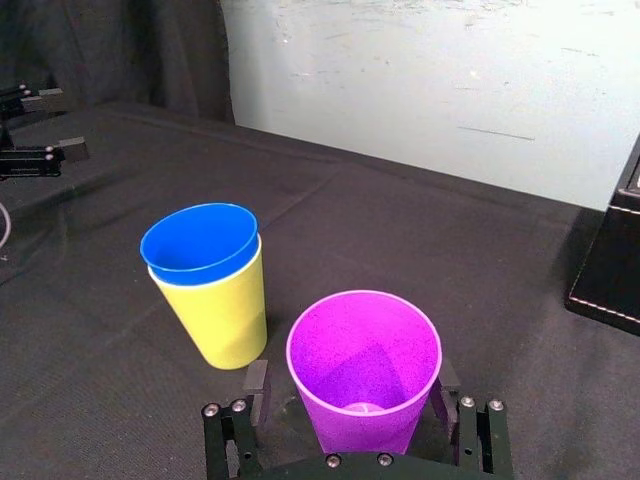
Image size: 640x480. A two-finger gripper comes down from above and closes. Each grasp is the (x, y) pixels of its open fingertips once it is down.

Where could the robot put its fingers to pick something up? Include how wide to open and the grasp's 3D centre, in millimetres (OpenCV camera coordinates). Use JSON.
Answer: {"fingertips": [[138, 298], [280, 253]], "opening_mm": 85, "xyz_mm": [-65, 17, 232]}

